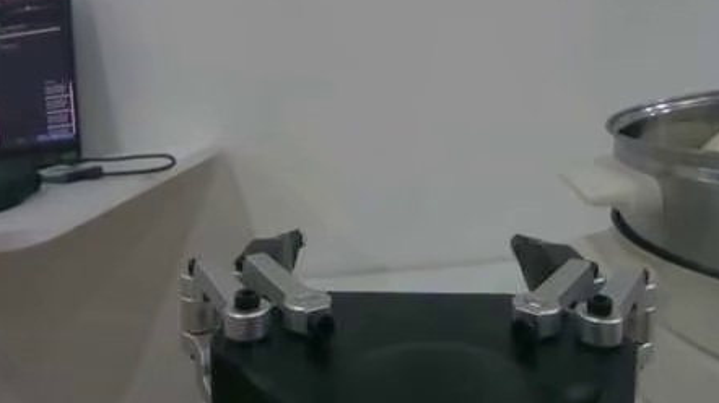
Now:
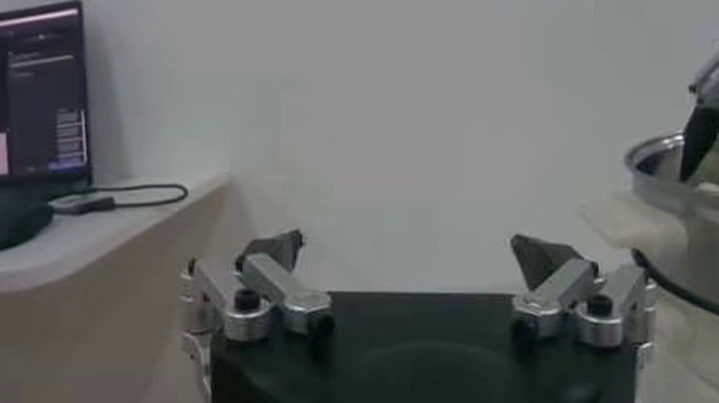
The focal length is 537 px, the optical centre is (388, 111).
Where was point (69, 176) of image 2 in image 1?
[58, 148]
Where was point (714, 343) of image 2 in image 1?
[688, 298]
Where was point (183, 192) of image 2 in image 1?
[170, 161]
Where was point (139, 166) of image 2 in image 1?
[128, 138]
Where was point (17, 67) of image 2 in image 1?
[3, 39]
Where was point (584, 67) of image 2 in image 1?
[572, 40]
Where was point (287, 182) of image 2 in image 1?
[276, 155]
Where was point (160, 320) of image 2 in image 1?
[150, 292]
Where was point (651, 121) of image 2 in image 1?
[637, 93]
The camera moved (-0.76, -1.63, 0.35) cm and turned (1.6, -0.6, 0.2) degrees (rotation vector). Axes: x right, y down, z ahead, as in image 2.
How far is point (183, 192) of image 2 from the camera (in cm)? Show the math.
Same point in image 1: (170, 161)
Lens distortion: small
With the camera's turn undone = (170, 161) rotated by (-1.6, 0.6, -0.2) degrees = (176, 177)
Parallax in y = 177 - 192 = -15 px
Pixels from centre = 177 - 111 = 66 px
Depth = (focal length * move down - pixels from centre * move ahead) / parallax = (537 * (-1.63) - 66 * 0.35) / (-15) = (-875.31 - 23.1) / (-15) = -898.41 / (-15) = 59.9 cm
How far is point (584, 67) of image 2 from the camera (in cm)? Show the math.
Same point in image 1: (572, 40)
Lens distortion: small
With the camera's turn undone = (572, 40) rotated by (-1.6, 0.6, -0.2) degrees = (577, 54)
Parallax in y = 54 - 67 = -13 px
Pixels from centre = 54 - 111 = -57 px
Depth = (focal length * move down - pixels from centre * move ahead) / parallax = (537 * (-1.63) - (-57) * 0.35) / (-13) = (-875.31 - (-19.95)) / (-13) = -855.36 / (-13) = 65.8 cm
